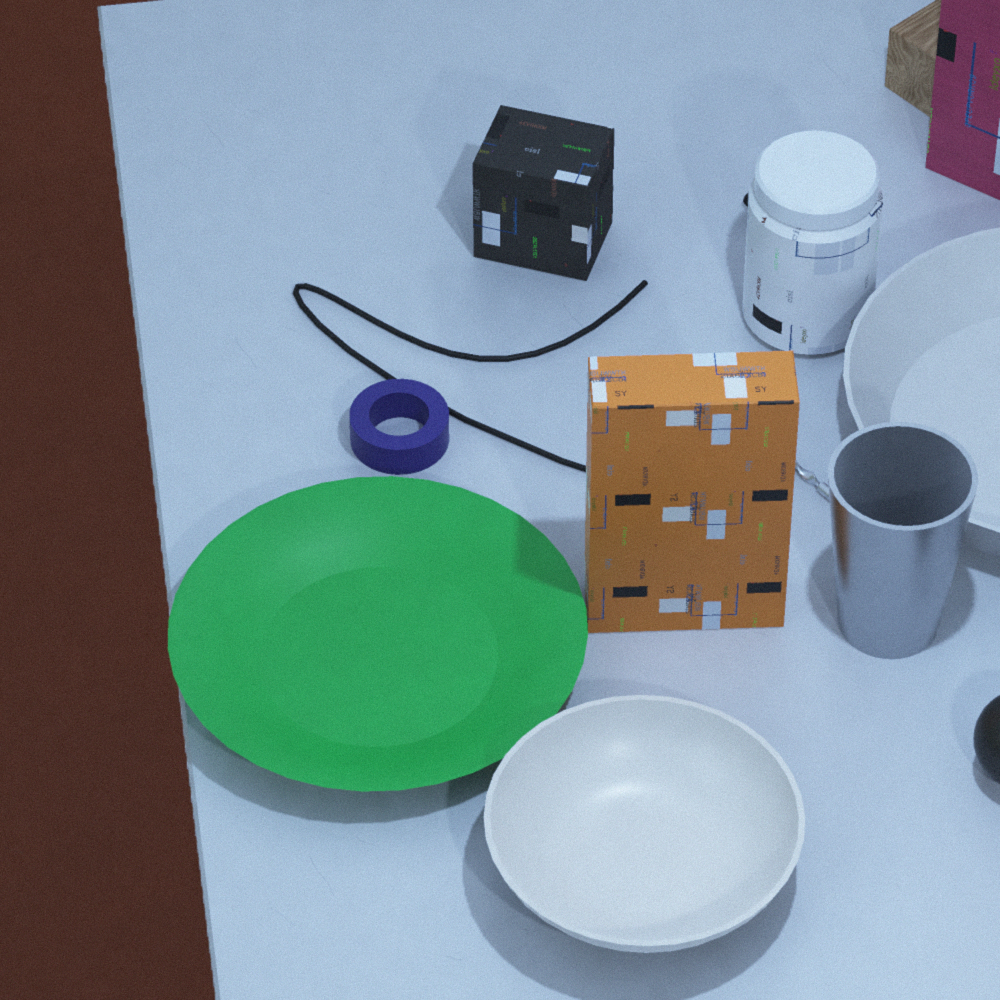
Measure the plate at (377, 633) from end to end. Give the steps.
Physical size ≈ 21.0 cm
Opposite edges: (168, 633), (587, 633)
Size in the image = 587 − 168 = 419 px
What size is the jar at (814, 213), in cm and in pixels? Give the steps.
Physical size ≈ 12.1 cm
Opposite edges: (807, 353), (819, 131)
Size in the image = √((819 − 807)² + (353 − 131)²) = 222 px
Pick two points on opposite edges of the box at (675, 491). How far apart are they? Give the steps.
Physical size ≈ 10.2 cm
Opposite edges: (586, 490), (792, 493)
Size in the image = √((792 − 586)² + (493 − 490)²) = 206 px
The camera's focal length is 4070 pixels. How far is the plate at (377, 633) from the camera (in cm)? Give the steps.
Distance = focal length × physical size ÷ size in the image = 4070 × 21.0 ÷ 419 = 204.0 cm
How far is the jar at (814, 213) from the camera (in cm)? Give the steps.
Distance = focal length × physical size ÷ size in the image = 4070 × 12.1 ÷ 222 = 221.8 cm
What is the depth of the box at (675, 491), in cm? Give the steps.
Distance = focal length × physical size ÷ size in the image = 4070 × 10.2 ÷ 206 = 201.5 cm
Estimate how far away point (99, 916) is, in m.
2.82
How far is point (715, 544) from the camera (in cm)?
202.8
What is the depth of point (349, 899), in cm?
195.7
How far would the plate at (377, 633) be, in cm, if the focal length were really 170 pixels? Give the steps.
Distance = focal length × physical size ÷ size in the image = 170 × 21.0 ÷ 419 = 8.5 cm
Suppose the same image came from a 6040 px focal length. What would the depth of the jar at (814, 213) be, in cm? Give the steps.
Distance = focal length × physical size ÷ size in the image = 6040 × 12.1 ÷ 222 = 329.2 cm
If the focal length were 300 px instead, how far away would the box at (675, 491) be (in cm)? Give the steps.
Distance = focal length × physical size ÷ size in the image = 300 × 10.2 ÷ 206 = 14.9 cm
